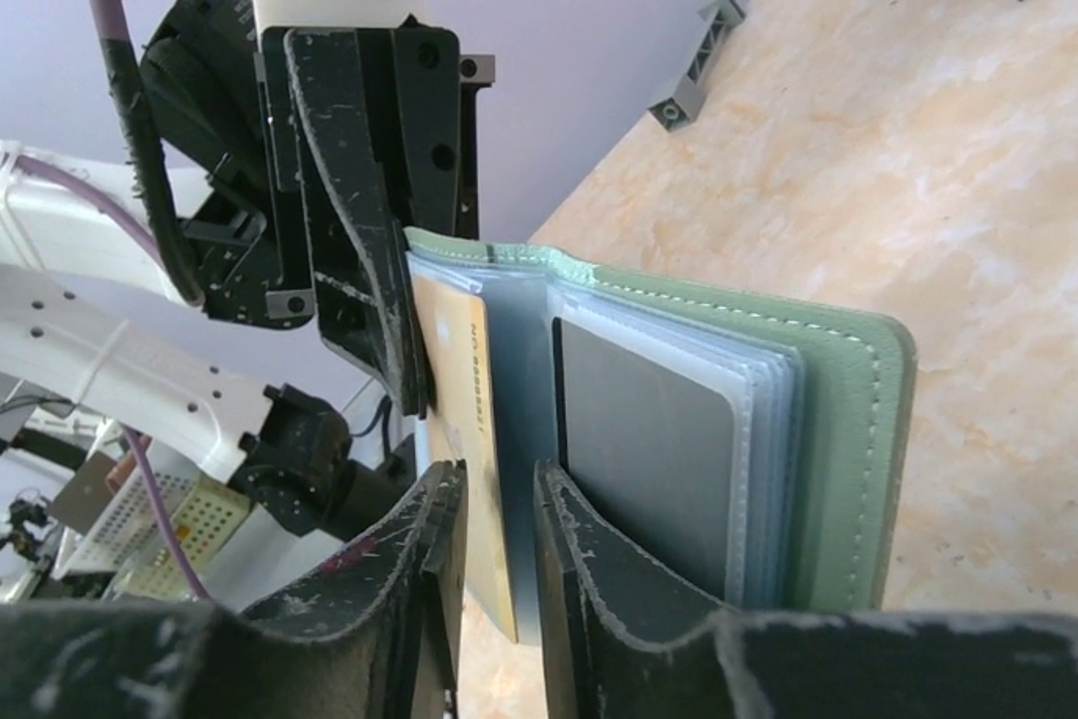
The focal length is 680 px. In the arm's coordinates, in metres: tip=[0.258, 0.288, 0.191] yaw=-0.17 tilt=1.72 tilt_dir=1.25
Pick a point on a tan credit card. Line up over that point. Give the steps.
Tan credit card: pixel (459, 376)
Going straight down, the gripper lands at: (499, 475)
Error right in the picture ~ 0.002 m
Error up in the picture ~ 0.020 m
Picture right, in the arm's axes = (cos(yaw), sin(yaw)) = (cos(-0.17), sin(-0.17)) = (0.986, -0.169)
Picture up, in the arm's axes = (-sin(yaw), cos(yaw)) = (0.169, 0.986)
Move = error right * picture right + error up * picture up = 0.002 * (0.986, -0.169) + 0.020 * (0.169, 0.986) = (0.005, 0.019) m
New position = tip + move = (0.258, 0.288) + (0.005, 0.019) = (0.263, 0.307) m
Length of the move = sqrt(0.005**2 + 0.019**2) = 0.01965 m
Lined up before moving (within 0.02 m)? 0.01965 < 0.02, so yes
